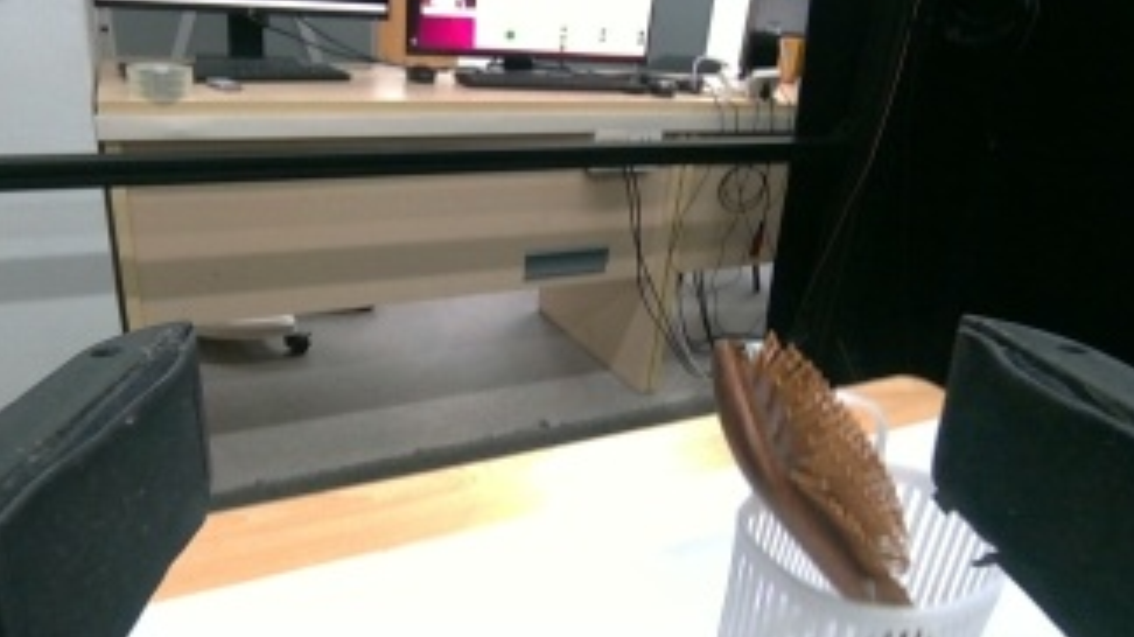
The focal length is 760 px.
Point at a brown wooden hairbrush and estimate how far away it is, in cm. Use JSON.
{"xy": [806, 456], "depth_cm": 28.1}
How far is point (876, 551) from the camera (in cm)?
28.8
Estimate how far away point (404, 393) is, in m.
1.868
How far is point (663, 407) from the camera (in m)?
1.887
